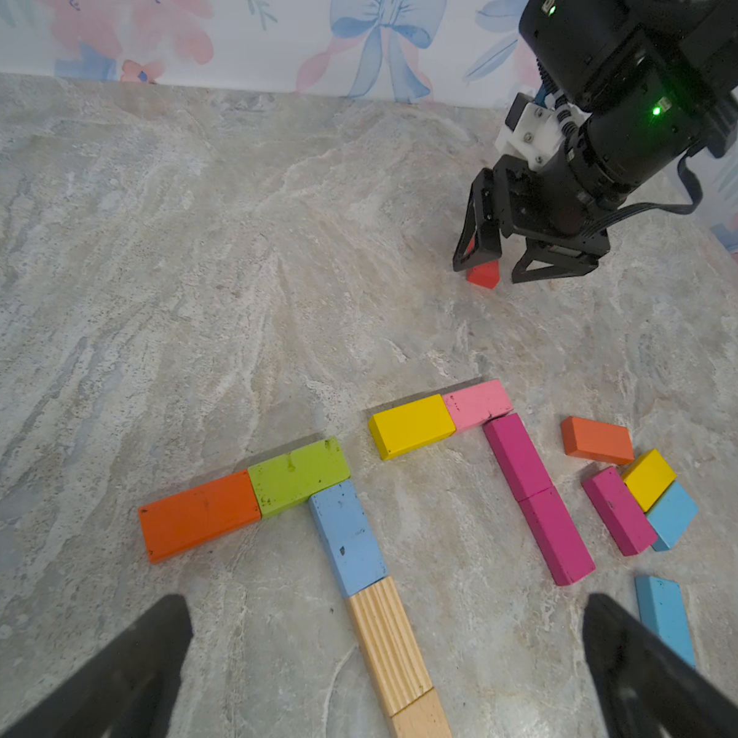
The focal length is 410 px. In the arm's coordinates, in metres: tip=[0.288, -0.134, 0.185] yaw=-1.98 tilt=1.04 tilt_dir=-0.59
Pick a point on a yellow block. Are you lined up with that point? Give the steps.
Yellow block: at (415, 424)
Going straight down, the gripper lands at: (302, 627)
Gap right in the image ≈ 0.065 m
Gap up in the image ≈ 0.119 m
Image right, in the arm's axes = (cos(yaw), sin(yaw)) = (cos(-1.98), sin(-1.98)) = (-0.398, -0.917)
Image up, in the arm's axes = (-sin(yaw), cos(yaw)) = (0.917, -0.398)
Move = gap right · image right + gap up · image up = 0.065 · (-0.398, -0.917) + 0.119 · (0.917, -0.398) = (0.083, -0.107) m
Target = tip + move = (0.288, -0.134) + (0.083, -0.107) = (0.371, -0.241) m
Length of the move = √(0.083² + (-0.107)²) = 0.135 m
Lined up (within 0.02 m)? 0.135 ≥ 0.02, so no
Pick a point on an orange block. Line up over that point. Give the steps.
Orange block: at (202, 513)
Going straight down, the gripper lands at: (302, 627)
Gap right in the image ≈ -0.064 m
Gap up in the image ≈ 0.052 m
Image right, in the arm's axes = (cos(yaw), sin(yaw)) = (cos(-1.98), sin(-1.98)) = (-0.398, -0.917)
Image up, in the arm's axes = (-sin(yaw), cos(yaw)) = (0.917, -0.398)
Move = gap right · image right + gap up · image up = -0.064 · (-0.398, -0.917) + 0.052 · (0.917, -0.398) = (0.073, 0.038) m
Target = tip + move = (0.288, -0.134) + (0.073, 0.038) = (0.361, -0.096) m
Length of the move = √(0.073² + 0.038²) = 0.082 m
Lined up before moving (within 0.02 m)? 0.082 ≥ 0.02, so no
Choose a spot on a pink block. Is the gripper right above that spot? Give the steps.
Pink block: at (620, 511)
Going straight down, the gripper lands at: (302, 627)
Gap right in the image ≈ 0.232 m
Gap up in the image ≈ 0.074 m
Image right, in the arm's axes = (cos(yaw), sin(yaw)) = (cos(-1.98), sin(-1.98)) = (-0.398, -0.917)
Image up, in the arm's axes = (-sin(yaw), cos(yaw)) = (0.917, -0.398)
Move = gap right · image right + gap up · image up = 0.232 · (-0.398, -0.917) + 0.074 · (0.917, -0.398) = (-0.024, -0.242) m
Target = tip + move = (0.288, -0.134) + (-0.024, -0.242) = (0.264, -0.376) m
Length of the move = √((-0.024)² + (-0.242)²) = 0.243 m
Lined up (within 0.02 m)? 0.243 ≥ 0.02, so no
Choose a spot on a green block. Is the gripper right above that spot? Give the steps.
Green block: at (296, 475)
Going straight down, the gripper lands at: (302, 627)
Gap right in the image ≈ -0.015 m
Gap up in the image ≈ 0.076 m
Image right, in the arm's axes = (cos(yaw), sin(yaw)) = (cos(-1.98), sin(-1.98)) = (-0.398, -0.917)
Image up, in the arm's axes = (-sin(yaw), cos(yaw)) = (0.917, -0.398)
Move = gap right · image right + gap up · image up = -0.015 · (-0.398, -0.917) + 0.076 · (0.917, -0.398) = (0.076, -0.016) m
Target = tip + move = (0.288, -0.134) + (0.076, -0.016) = (0.364, -0.150) m
Length of the move = √(0.076² + (-0.016)²) = 0.078 m
Lined up (within 0.02 m)? 0.078 ≥ 0.02, so no
